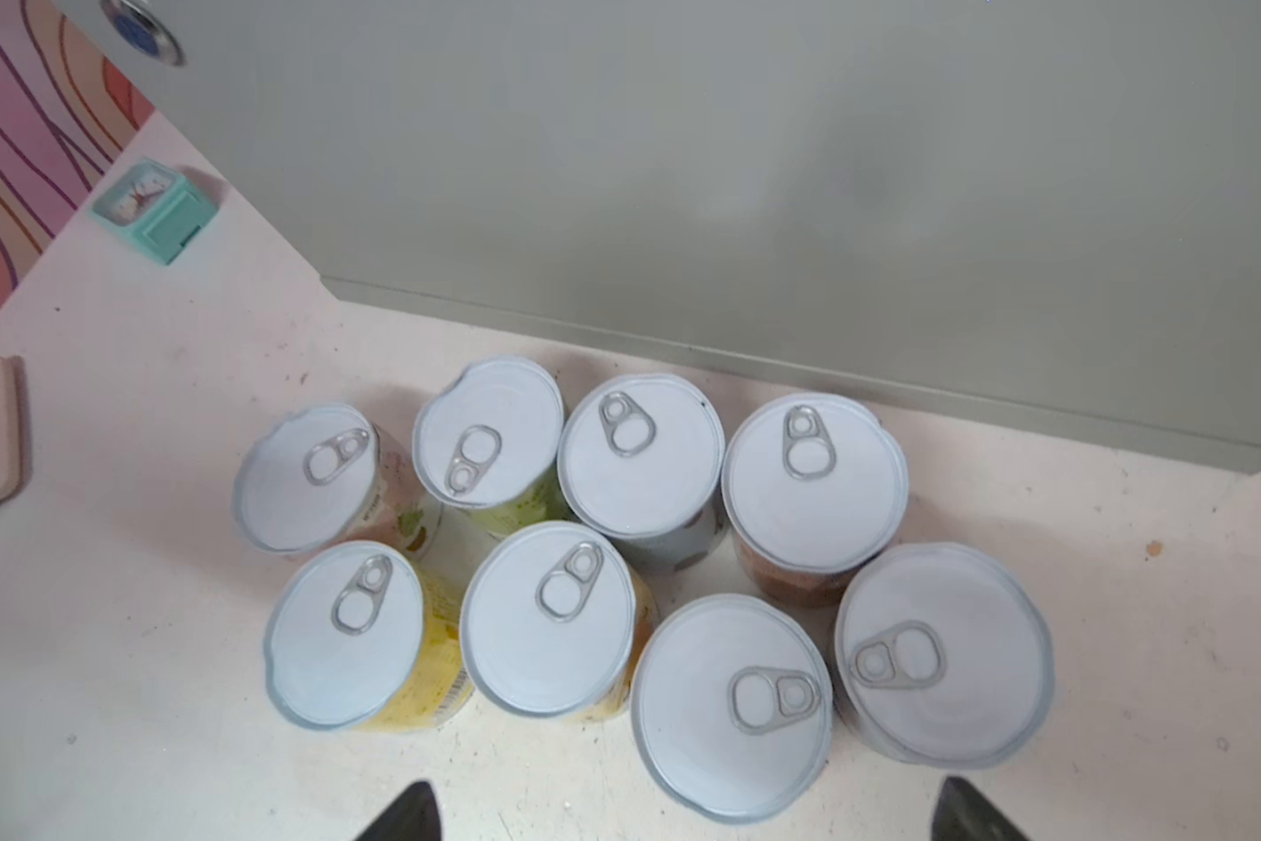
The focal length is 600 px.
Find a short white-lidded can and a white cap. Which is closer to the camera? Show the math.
Short white-lidded can: at (642, 438), depth ≈ 26.7 cm
White cap: at (945, 660), depth ≈ 21.4 cm
Comparison: 21.4 < 26.7
Closer: white cap
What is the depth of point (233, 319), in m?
0.424
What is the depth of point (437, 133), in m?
0.246
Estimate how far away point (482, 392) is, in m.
0.291
